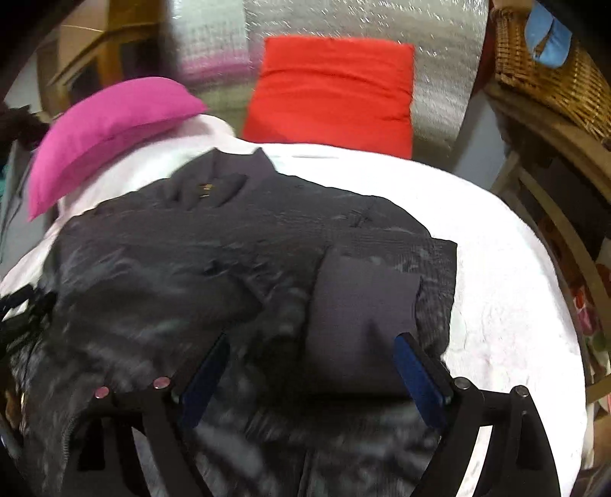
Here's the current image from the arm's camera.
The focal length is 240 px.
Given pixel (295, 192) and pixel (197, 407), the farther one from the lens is pixel (295, 192).
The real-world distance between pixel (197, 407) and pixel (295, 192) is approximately 0.237 meters.
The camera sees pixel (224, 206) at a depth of 0.241 meters.
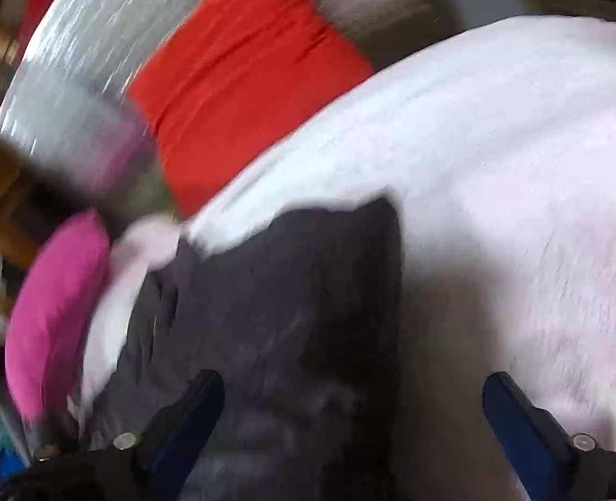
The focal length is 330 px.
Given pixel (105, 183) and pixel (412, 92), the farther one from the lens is pixel (105, 183).
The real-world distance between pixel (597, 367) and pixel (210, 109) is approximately 0.589 meters.
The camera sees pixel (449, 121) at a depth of 0.232 meters.
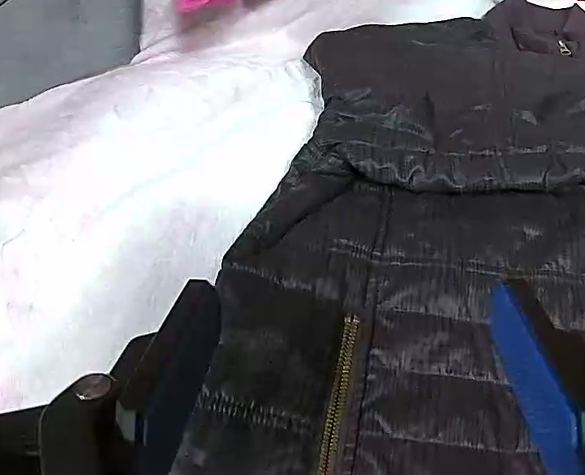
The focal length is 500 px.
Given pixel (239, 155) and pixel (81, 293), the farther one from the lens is pixel (239, 155).
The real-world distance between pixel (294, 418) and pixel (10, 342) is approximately 0.191 meters.
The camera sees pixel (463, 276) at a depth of 0.282 meters.
